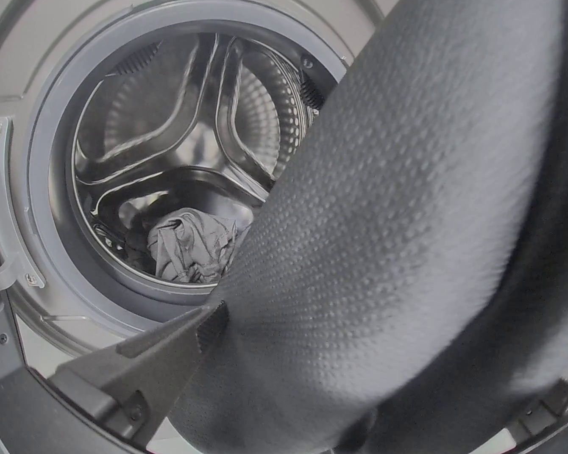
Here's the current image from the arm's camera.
What's the length of the vector from pixel (285, 8) to pixel (205, 140) (mm)? A rough figure will do. Say it as you would aloud. Answer: three hundred eight millimetres
Which one is farther, camera-wise: pixel (205, 140) or pixel (265, 159)? Answer: pixel (265, 159)
Along the viewing direction, how far away is pixel (296, 6) (mm)? A rough figure will do. Say it as you would aloud. Answer: one hundred eighteen millimetres
In this picture, how far from the camera is pixel (210, 15) (mm)? A rough figure will do. Say it as you would aloud. Answer: one hundred one millimetres
Tell me the distance from the camera to pixel (285, 8). Report lengths in mm. A rough figure will do. Say it as you would aloud. Answer: one hundred fourteen millimetres
Check: pixel (344, 0) nearer than 62 millimetres to camera? Return a boolean. Answer: false
What is the depth value of pixel (308, 77) (mm)? A rough figure will do. Say it as you would aloud. Answer: one hundred ninety-two millimetres
